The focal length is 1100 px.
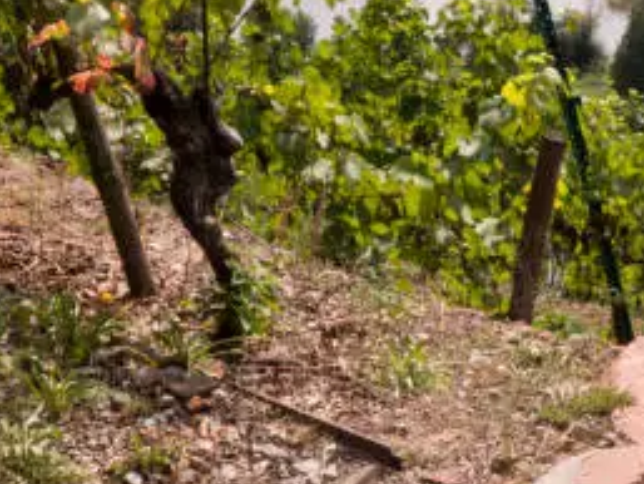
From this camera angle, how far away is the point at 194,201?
325 centimetres

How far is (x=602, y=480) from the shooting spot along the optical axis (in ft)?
9.02

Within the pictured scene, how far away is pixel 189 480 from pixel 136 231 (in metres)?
0.98

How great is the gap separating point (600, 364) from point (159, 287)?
1.49 meters

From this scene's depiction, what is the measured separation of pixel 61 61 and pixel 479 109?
3.21 meters

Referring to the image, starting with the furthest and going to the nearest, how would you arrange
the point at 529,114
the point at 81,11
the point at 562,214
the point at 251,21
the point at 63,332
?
the point at 562,214 > the point at 529,114 > the point at 251,21 > the point at 63,332 > the point at 81,11

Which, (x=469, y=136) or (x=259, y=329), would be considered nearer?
(x=259, y=329)

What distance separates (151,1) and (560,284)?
5.15m

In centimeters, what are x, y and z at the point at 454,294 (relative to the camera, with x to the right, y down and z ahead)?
(62, 25, 518)

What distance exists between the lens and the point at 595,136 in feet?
23.8

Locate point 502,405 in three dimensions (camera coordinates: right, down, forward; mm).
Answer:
(528, 477, 3195)

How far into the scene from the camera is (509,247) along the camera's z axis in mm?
6036

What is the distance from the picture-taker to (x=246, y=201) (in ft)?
16.9

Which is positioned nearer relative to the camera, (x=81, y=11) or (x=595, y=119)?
(x=81, y=11)

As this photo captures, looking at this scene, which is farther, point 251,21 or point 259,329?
point 251,21

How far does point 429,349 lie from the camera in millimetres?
3567

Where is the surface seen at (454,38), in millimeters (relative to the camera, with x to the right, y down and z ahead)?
(755, -1134, 6331)

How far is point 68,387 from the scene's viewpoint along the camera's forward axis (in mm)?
3091

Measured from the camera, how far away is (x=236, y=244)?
14.3 feet

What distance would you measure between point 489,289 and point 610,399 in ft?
9.43

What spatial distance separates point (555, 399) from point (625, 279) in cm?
477

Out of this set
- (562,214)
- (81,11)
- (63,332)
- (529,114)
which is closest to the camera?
(81,11)

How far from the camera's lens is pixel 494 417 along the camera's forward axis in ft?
10.3
